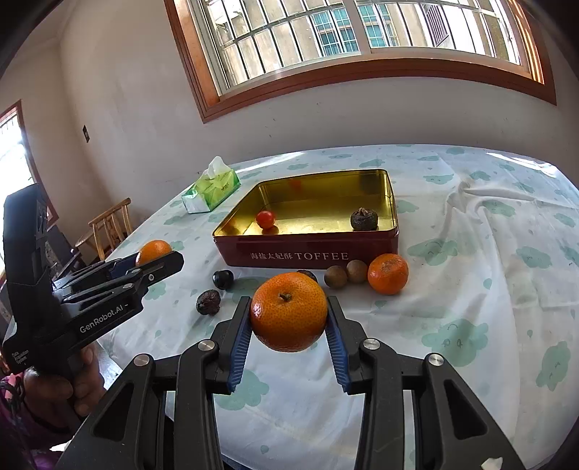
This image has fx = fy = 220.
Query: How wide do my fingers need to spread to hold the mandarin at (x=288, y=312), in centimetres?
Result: 3.6cm
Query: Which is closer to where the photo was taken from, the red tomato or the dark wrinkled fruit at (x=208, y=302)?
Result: the dark wrinkled fruit
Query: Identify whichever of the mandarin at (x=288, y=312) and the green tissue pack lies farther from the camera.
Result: the green tissue pack
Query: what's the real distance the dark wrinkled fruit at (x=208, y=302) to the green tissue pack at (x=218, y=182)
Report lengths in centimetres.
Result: 36.6cm
